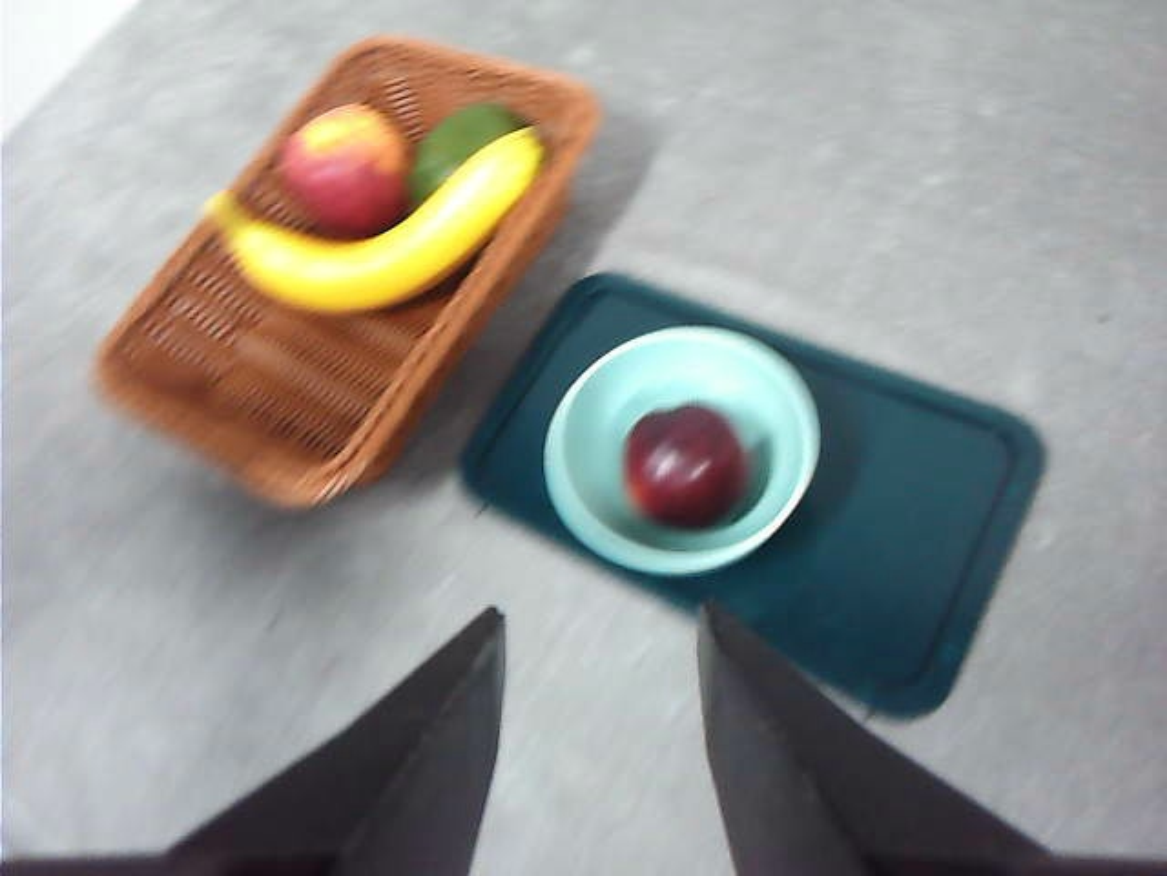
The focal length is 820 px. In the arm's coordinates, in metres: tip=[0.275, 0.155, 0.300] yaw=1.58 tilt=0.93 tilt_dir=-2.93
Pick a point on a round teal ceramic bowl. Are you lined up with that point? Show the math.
Round teal ceramic bowl: at (766, 391)
Where the gripper would land if lowered vertically: (752, 822)
Gap right in the picture ~ 0.026 m
Gap up in the picture ~ 0.179 m
Picture right, in the arm's axes = (cos(yaw), sin(yaw)) = (cos(1.58), sin(1.58)) = (-0.009, 1.000)
Picture up, in the arm's axes = (-sin(yaw), cos(yaw)) = (-1.000, -0.009)
Move = gap right * picture right + gap up * picture up = 0.026 * (-0.009, 1.000) + 0.179 * (-1.000, -0.009) = (-0.179, 0.024) m
Goal = tip + move = (0.275, 0.155) + (-0.179, 0.024) = (0.096, 0.179) m
Length of the move = sqrt((-0.179)**2 + 0.024**2) = 0.181 m
Lined up (within 0.02 m)? 0.181 >= 0.02, so no
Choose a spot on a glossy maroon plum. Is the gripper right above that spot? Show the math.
Glossy maroon plum: at (688, 466)
Where the gripper would land if lowered vertically: (752, 822)
Gap right in the picture ~ -0.011 m
Gap up in the picture ~ 0.136 m
Picture right, in the arm's axes = (cos(yaw), sin(yaw)) = (cos(1.58), sin(1.58)) = (-0.009, 1.000)
Picture up, in the arm's axes = (-sin(yaw), cos(yaw)) = (-1.000, -0.009)
Move = gap right * picture right + gap up * picture up = -0.011 * (-0.009, 1.000) + 0.136 * (-1.000, -0.009) = (-0.136, -0.012) m
Goal = tip + move = (0.275, 0.155) + (-0.136, -0.012) = (0.139, 0.143) m
Length of the move = sqrt((-0.136)**2 + (-0.012)**2) = 0.137 m
Lined up (within 0.02 m)? 0.137 >= 0.02, so no
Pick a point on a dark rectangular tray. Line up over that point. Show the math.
Dark rectangular tray: at (912, 568)
Where the gripper would land if lowered vertically: (752, 822)
Gap right in the picture ~ 0.082 m
Gap up in the picture ~ 0.105 m
Picture right, in the arm's axes = (cos(yaw), sin(yaw)) = (cos(1.58), sin(1.58)) = (-0.009, 1.000)
Picture up, in the arm's axes = (-sin(yaw), cos(yaw)) = (-1.000, -0.009)
Move = gap right * picture right + gap up * picture up = 0.082 * (-0.009, 1.000) + 0.105 * (-1.000, -0.009) = (-0.106, 0.081) m
Goal = tip + move = (0.275, 0.155) + (-0.106, 0.081) = (0.169, 0.236) m
Length of the move = sqrt((-0.106)**2 + 0.081**2) = 0.133 m
Already lined up (within 0.02 m)? 0.133 >= 0.02, so no
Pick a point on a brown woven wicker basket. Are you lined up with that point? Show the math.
Brown woven wicker basket: at (258, 391)
Where the gripper would land if lowered vertically: (752, 822)
Gap right in the picture ~ -0.269 m
Gap up in the picture ~ 0.232 m
Picture right, in the arm's axes = (cos(yaw), sin(yaw)) = (cos(1.58), sin(1.58)) = (-0.009, 1.000)
Picture up, in the arm's axes = (-sin(yaw), cos(yaw)) = (-1.000, -0.009)
Move = gap right * picture right + gap up * picture up = -0.269 * (-0.009, 1.000) + 0.232 * (-1.000, -0.009) = (-0.230, -0.271) m
Goal = tip + move = (0.275, 0.155) + (-0.230, -0.271) = (0.045, -0.116) m
Length of the move = sqrt((-0.230)**2 + (-0.271)**2) = 0.355 m
Lined up (within 0.02 m)? 0.355 >= 0.02, so no
